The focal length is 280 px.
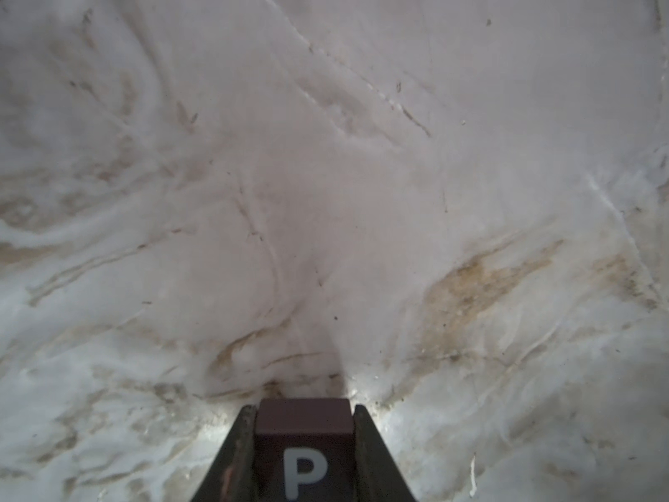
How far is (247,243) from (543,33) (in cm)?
11.6

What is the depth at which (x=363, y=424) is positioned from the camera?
0.271ft

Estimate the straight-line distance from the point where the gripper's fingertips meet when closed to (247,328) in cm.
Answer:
3.6

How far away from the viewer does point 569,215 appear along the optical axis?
11.1cm

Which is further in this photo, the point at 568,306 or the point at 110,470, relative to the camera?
the point at 568,306

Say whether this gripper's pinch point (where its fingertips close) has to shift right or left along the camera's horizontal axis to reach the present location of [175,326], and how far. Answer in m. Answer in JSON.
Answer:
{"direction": "left", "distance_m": 0.044}

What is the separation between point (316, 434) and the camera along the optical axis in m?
0.079

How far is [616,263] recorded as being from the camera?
117mm

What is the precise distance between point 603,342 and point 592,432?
0.122 ft

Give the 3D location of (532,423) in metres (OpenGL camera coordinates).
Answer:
(0.078, -0.065, -0.119)

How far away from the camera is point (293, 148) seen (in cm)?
9.0

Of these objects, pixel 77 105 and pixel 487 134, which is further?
pixel 487 134

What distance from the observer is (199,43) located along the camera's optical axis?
0.268 ft

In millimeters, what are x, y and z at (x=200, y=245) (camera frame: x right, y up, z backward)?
(-44, 2, -88)

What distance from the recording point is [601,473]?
129 mm

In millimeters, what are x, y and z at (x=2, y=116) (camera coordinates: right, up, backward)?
(-96, 36, -73)

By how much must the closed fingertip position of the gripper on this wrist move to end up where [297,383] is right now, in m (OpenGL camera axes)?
(-0.005, 0.009, -0.006)

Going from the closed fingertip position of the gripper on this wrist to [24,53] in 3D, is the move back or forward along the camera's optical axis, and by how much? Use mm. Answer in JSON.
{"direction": "back", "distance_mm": 20}

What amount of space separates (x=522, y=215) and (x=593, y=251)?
32 millimetres

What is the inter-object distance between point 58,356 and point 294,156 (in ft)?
0.322

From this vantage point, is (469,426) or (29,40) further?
(469,426)

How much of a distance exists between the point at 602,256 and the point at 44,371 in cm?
20.1

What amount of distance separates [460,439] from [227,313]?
0.101 m

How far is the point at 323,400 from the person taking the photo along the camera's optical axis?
94 mm

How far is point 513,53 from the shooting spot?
0.329ft
